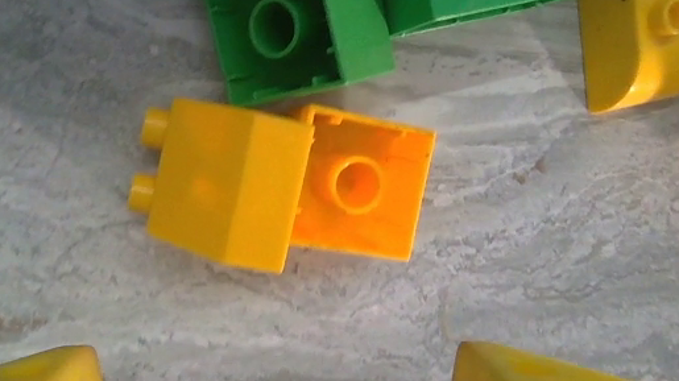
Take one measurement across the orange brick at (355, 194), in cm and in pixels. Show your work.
Real size ≈ 3.1 cm
Edge pixels: (347, 252), (367, 117)
Apparent size = √((367 - 347)² + (252 - 117)²) = 136 px
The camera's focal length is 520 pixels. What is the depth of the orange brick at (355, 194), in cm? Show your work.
Depth = focal length · real size / apparent size = 520 · 3.1 / 136 = 11.9 cm
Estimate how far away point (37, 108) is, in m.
0.124
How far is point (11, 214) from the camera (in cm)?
12.5
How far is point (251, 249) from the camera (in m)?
0.106
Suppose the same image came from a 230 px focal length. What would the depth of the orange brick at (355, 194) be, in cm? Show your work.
Depth = focal length · real size / apparent size = 230 · 3.1 / 136 = 5.2 cm
